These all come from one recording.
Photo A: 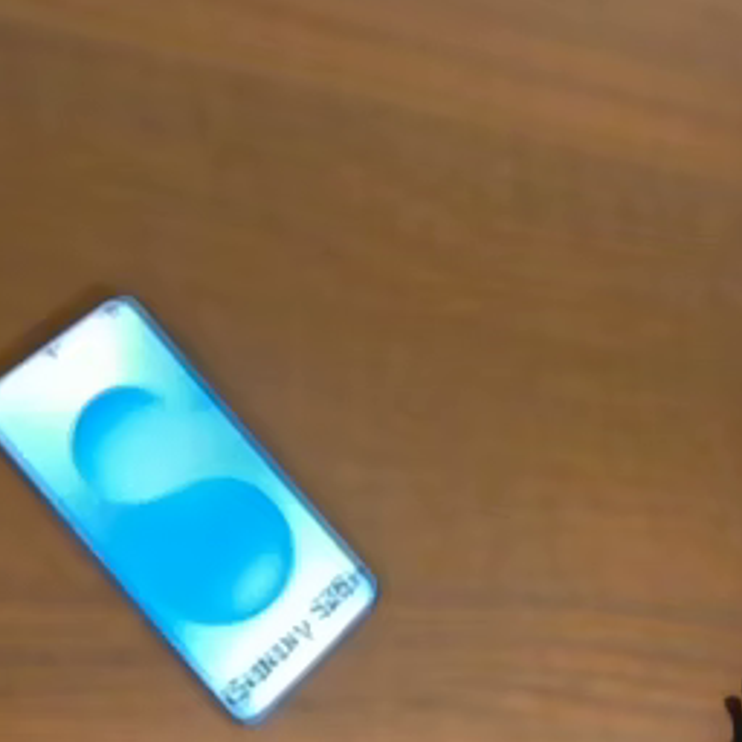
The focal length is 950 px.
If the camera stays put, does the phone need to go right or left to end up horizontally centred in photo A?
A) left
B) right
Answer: B
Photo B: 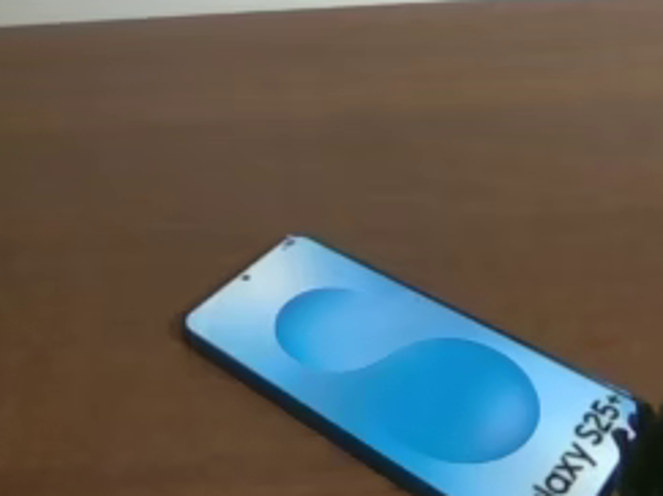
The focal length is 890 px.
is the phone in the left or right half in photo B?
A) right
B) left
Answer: A
